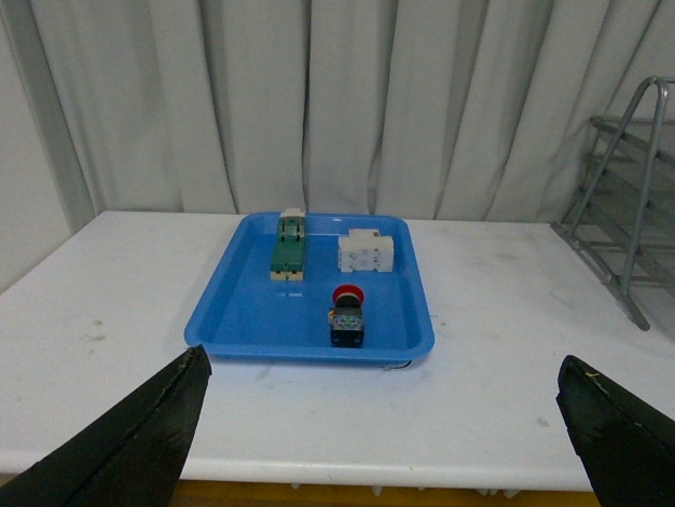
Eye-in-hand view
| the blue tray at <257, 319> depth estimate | 51.3 cm |
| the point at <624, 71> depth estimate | 61.3 cm |
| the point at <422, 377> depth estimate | 44.3 cm |
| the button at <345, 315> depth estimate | 47.0 cm |
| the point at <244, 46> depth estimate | 60.8 cm |
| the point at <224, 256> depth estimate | 58.0 cm |
